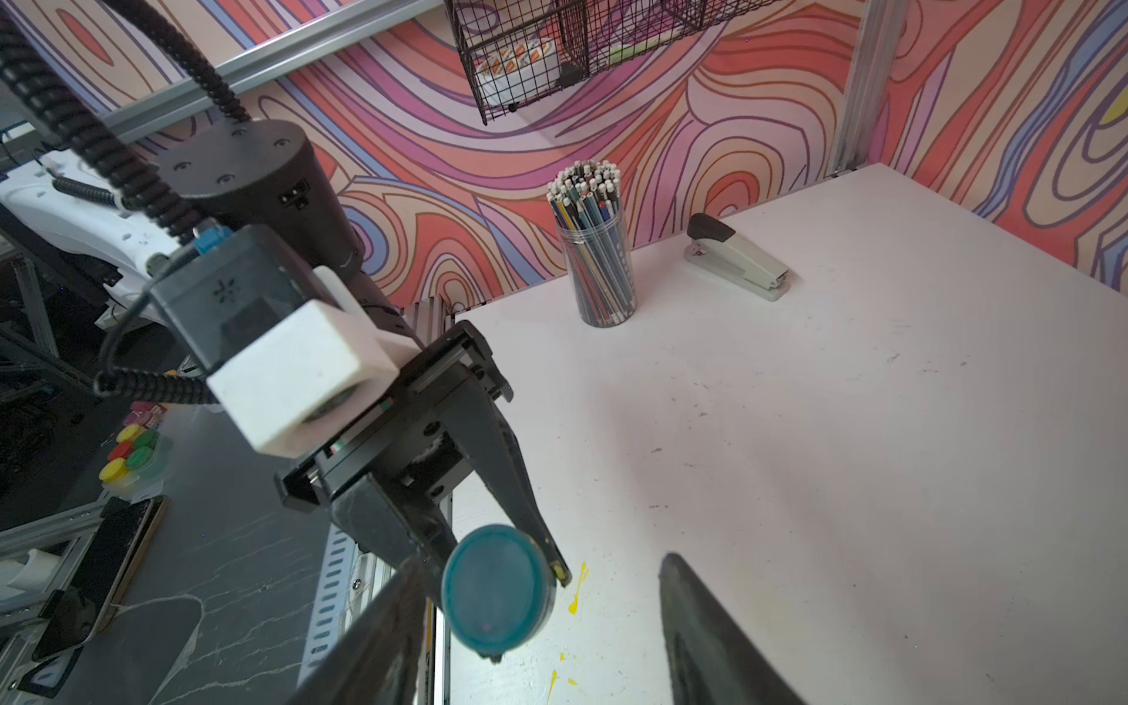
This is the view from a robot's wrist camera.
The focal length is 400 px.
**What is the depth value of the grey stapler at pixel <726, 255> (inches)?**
20.6 inches

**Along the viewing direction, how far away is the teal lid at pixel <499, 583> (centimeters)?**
12.3 centimeters

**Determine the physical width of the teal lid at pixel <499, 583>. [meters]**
0.034 meters

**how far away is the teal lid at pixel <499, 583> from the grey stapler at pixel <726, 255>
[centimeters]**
50.9 centimeters

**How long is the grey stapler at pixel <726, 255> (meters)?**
0.145 meters

